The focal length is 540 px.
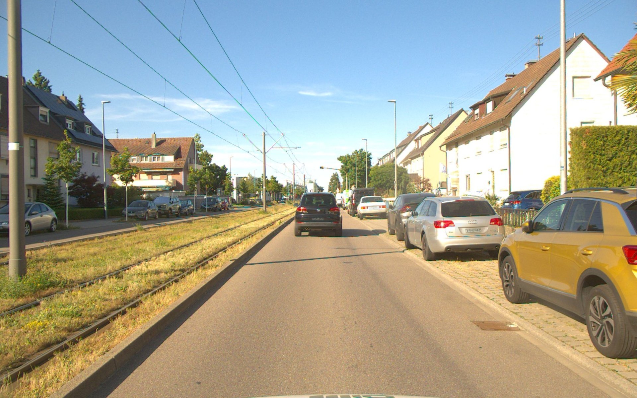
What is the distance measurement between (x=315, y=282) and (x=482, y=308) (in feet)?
10.4

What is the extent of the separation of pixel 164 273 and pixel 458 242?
6.31 m

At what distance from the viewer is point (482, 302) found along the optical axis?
7.98m

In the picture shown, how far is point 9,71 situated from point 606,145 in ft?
40.0

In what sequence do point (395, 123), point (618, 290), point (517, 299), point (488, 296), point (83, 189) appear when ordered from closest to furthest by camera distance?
point (618, 290)
point (517, 299)
point (488, 296)
point (395, 123)
point (83, 189)

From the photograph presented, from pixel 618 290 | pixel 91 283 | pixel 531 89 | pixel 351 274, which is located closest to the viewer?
pixel 618 290

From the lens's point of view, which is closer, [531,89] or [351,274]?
[351,274]

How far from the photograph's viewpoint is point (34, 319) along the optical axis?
6.64 m

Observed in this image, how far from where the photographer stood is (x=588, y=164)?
12.1 meters

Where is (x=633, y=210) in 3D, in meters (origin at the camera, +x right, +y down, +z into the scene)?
(2.95, 0.13, 5.09)

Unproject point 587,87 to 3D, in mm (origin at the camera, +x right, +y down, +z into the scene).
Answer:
(16623, -6499, 33761)

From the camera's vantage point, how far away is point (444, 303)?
7921 mm

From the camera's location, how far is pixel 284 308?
7396 mm

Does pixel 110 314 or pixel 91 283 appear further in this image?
pixel 91 283

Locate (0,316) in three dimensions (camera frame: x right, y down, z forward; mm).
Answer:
(-4320, 1545, 7166)

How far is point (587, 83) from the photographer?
33.7 metres

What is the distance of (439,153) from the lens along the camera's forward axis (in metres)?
62.6

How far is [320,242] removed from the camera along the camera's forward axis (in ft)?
58.4

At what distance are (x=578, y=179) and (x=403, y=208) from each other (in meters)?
6.30

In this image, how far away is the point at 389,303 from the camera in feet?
25.8

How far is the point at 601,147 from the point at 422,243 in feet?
14.9

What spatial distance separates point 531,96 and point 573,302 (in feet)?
100
